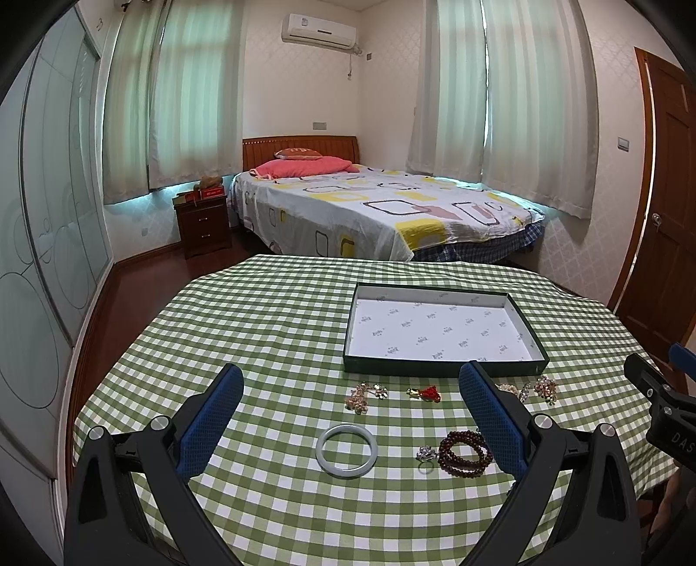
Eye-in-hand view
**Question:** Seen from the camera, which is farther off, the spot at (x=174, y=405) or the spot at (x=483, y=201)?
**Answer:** the spot at (x=483, y=201)

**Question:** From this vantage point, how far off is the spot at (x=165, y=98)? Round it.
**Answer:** 139 cm

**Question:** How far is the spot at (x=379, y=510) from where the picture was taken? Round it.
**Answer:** 20 cm

